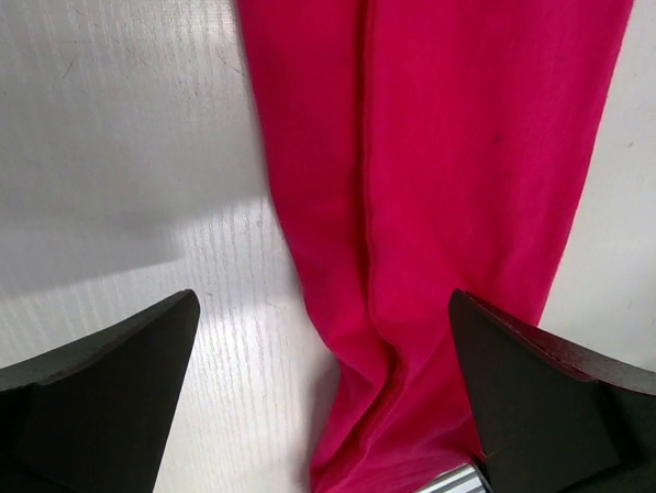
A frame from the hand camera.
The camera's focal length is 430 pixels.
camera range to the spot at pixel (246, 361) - 20.8 cm
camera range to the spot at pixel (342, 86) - 15.8 cm
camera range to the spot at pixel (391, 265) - 19.8 cm
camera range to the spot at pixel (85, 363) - 8.7 cm
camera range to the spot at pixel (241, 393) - 21.6 cm
